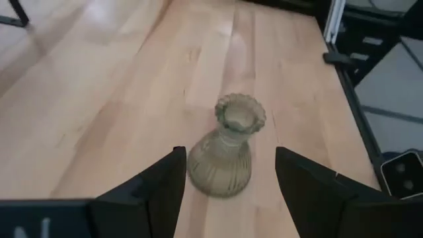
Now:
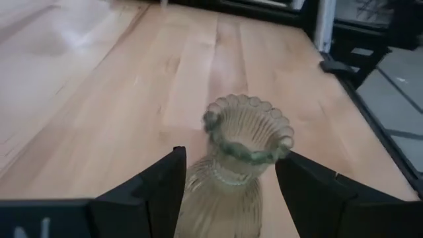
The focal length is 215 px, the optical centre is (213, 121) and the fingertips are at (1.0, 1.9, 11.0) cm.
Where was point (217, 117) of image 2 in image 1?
[223, 107]
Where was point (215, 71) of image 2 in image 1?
[230, 60]
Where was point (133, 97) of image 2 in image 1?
[164, 81]
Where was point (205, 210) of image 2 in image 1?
[212, 162]
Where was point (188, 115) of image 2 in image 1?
[205, 98]
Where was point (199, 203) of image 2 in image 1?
[209, 157]
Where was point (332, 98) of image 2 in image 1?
[326, 88]
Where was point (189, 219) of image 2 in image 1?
[202, 168]
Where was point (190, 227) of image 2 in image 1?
[202, 173]
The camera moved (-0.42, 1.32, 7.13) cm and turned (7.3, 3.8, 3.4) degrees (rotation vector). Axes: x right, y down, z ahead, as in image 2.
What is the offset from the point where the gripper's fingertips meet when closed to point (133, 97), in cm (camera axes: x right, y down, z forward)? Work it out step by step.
Match in image 1: (164, 81)
Lens distortion: small, but there's too little parallax to triangulate reliably
Depth: about 22.9 cm
Right of the camera = (x - centre x) * depth / focal length = (133 - 213) * 22.9 / 215 = -8.5 cm
Down from the camera = (y - centre y) * depth / focal length = (97 - 121) * 22.9 / 215 = -2.6 cm
From the fingertips = (right, down, depth) - fingertips = (-8.5, -2.6, 22.9) - (1.0, 1.9, 11.0) = (-9.5, -4.5, 11.9) cm
Between the fingers? no
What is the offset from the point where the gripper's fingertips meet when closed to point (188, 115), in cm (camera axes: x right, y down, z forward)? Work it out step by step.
Match in image 1: (205, 98)
Lens distortion: small, but there's too little parallax to triangulate reliably
Depth: about 22.4 cm
Right of the camera = (x - centre x) * depth / focal length = (188 - 213) * 22.4 / 215 = -2.6 cm
Down from the camera = (y - centre y) * depth / focal length = (115 - 121) * 22.4 / 215 = -0.6 cm
From the fingertips = (right, down, depth) - fingertips = (-2.6, -0.6, 22.4) - (1.0, 1.9, 11.0) = (-3.6, -2.5, 11.4) cm
Between the fingers? no
